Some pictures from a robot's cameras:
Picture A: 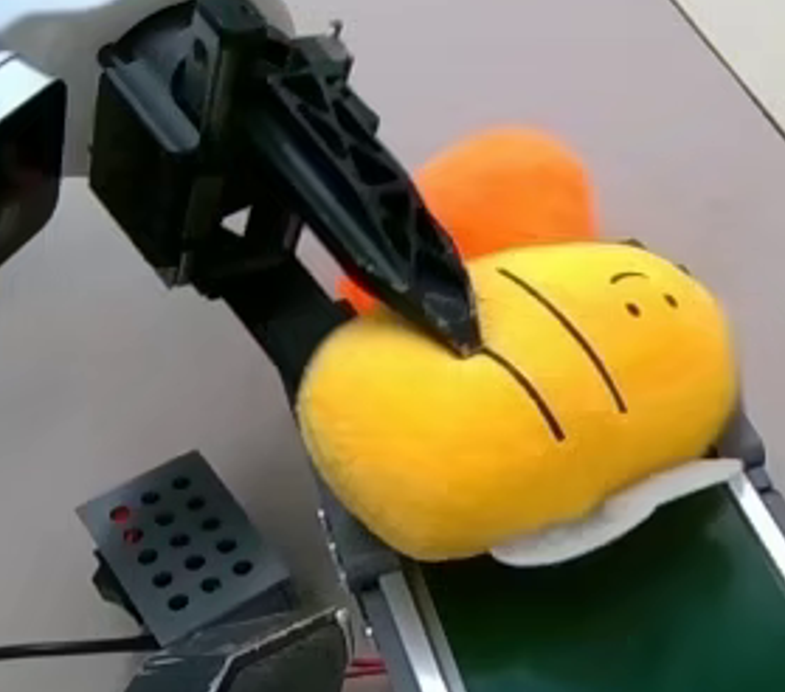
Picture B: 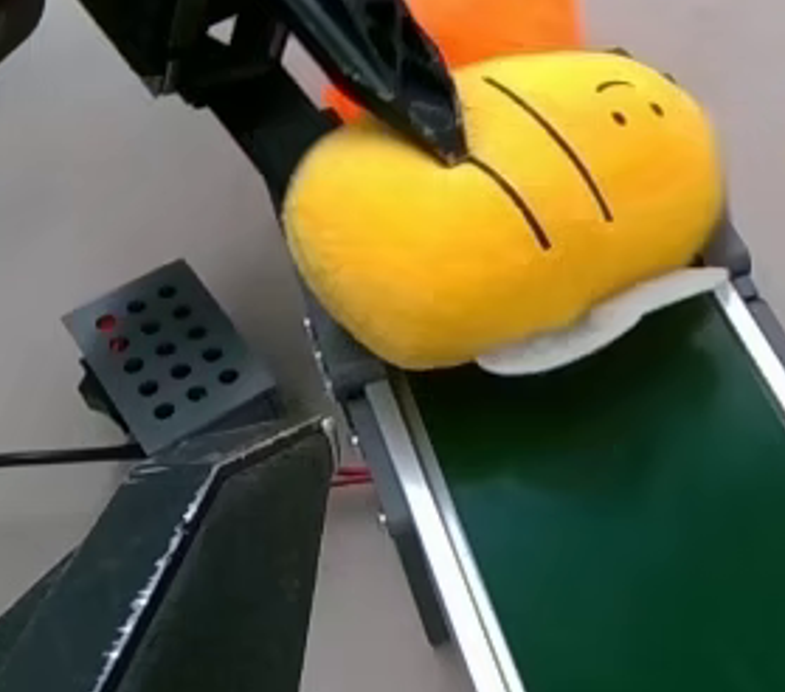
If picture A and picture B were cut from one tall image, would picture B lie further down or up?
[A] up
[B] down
B
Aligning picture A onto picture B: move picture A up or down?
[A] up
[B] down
A
